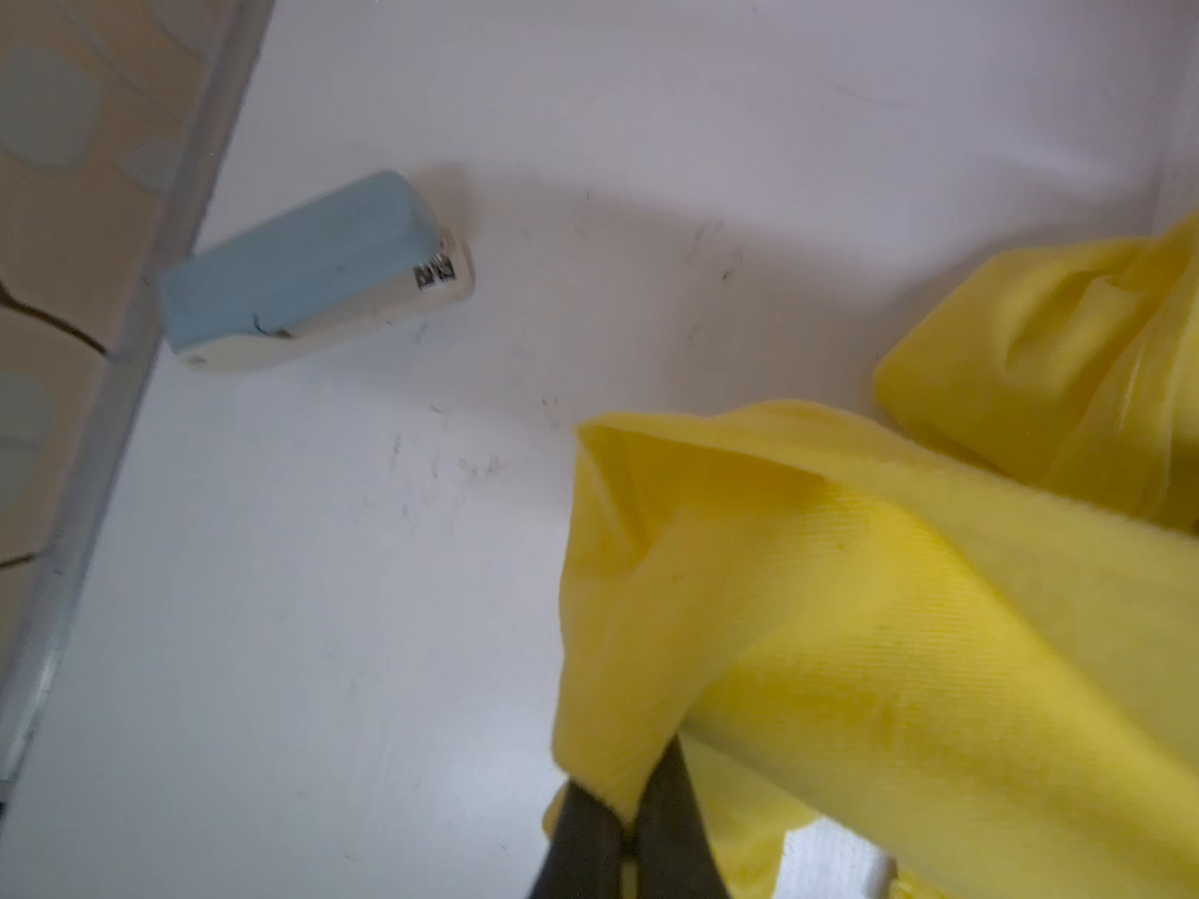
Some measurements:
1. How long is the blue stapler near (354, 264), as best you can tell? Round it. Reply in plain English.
close to 14 cm
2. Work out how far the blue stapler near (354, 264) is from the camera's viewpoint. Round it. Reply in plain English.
24 cm.
